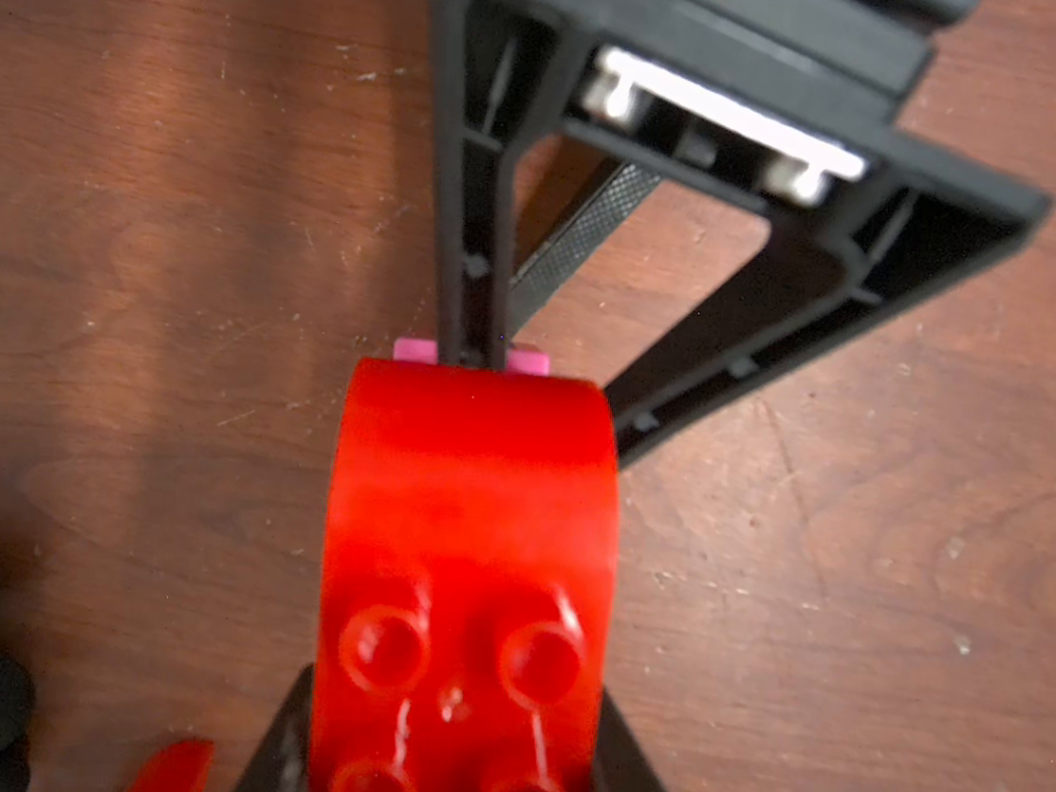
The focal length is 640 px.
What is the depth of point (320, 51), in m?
0.165
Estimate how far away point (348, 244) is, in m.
0.168
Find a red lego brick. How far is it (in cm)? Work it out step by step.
Location: (473, 515)
Edges: (322, 597), (608, 625)
Size in the image = √((608 − 322)² + (625 − 597)²) = 287 px
Real size ≈ 3.1 cm
Distance = focal length × real size / size in the image = 640 × 3.1 / 287 = 6.9 cm
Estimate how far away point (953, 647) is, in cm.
17.1
